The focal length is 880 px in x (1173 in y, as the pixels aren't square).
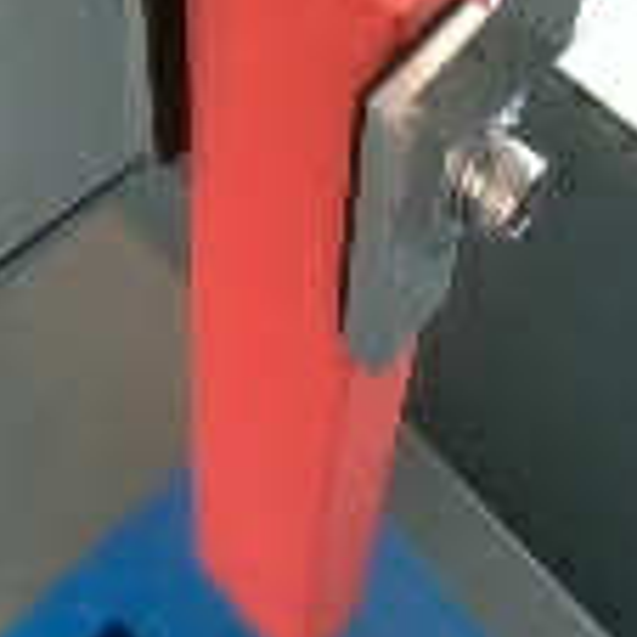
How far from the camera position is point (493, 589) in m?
0.403

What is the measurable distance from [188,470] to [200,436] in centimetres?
16.1

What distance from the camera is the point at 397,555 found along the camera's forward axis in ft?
1.153

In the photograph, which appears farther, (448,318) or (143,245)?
(143,245)

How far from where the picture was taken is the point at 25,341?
45.0 centimetres

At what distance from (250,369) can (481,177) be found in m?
0.075

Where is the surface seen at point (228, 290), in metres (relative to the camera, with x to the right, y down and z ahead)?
(-0.018, -0.004, 0.171)

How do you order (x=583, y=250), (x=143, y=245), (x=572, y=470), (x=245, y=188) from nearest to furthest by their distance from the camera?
(x=245, y=188)
(x=583, y=250)
(x=572, y=470)
(x=143, y=245)

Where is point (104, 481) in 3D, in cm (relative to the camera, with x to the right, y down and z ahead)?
(-10.3, 5.9, 41.3)

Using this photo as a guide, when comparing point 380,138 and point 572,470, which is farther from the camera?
point 572,470

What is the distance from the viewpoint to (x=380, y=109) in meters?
0.111

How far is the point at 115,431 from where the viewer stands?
0.427 meters

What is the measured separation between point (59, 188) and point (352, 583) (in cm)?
32.6

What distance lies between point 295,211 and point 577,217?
0.786 ft

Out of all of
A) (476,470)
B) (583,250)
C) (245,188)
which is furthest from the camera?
(476,470)

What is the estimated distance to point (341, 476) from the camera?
181 millimetres

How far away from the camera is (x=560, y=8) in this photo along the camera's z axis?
0.339 ft

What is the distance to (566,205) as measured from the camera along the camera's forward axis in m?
0.363

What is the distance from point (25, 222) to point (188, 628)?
0.750 feet

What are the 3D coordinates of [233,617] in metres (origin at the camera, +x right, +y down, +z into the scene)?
(-0.033, 0.086, 0.332)

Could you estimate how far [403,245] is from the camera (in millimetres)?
126

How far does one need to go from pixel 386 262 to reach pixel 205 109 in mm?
43
